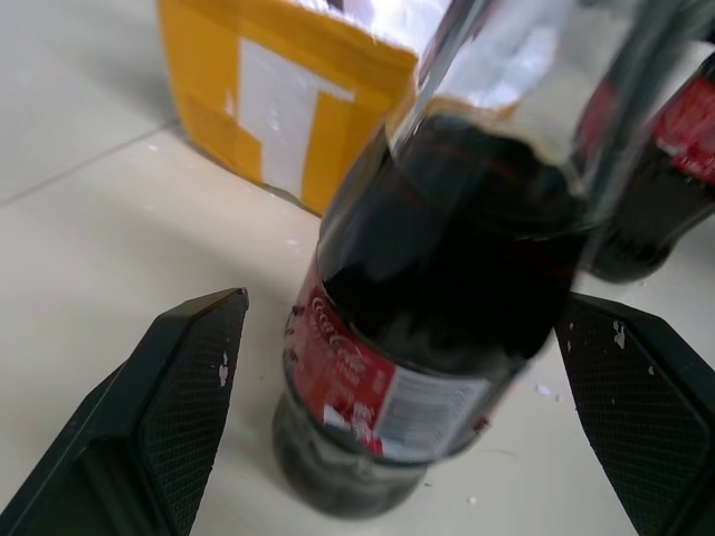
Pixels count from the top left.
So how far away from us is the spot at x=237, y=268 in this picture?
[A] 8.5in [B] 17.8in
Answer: A
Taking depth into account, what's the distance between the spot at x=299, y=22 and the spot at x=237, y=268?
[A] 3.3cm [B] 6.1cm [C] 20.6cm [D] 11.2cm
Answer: D
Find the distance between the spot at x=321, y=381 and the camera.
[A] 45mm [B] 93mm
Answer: B
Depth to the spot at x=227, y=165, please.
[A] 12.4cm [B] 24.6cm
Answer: B
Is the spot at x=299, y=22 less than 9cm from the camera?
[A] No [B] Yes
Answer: A
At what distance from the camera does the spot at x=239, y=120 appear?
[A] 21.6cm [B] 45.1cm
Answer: A
